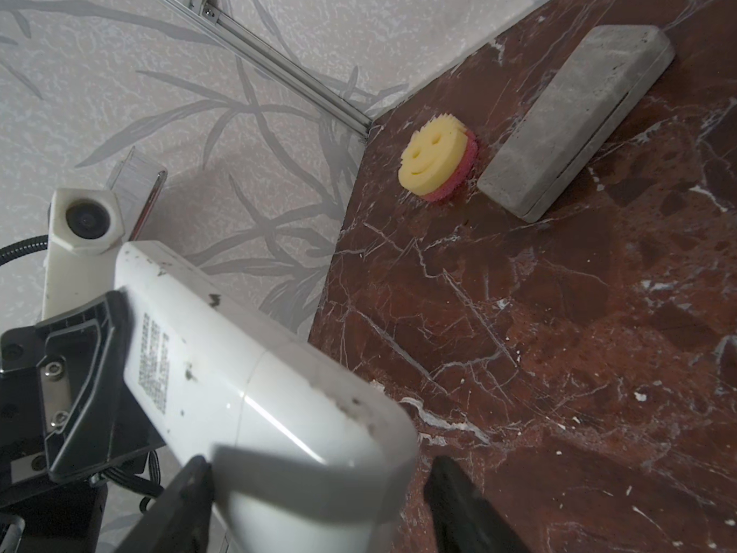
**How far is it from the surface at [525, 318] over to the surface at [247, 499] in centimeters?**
31.1

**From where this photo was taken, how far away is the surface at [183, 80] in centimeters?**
61.1

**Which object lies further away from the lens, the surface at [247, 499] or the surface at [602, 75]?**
surface at [602, 75]

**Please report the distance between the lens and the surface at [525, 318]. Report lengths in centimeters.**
34.7

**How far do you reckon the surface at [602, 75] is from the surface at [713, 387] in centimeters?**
23.2

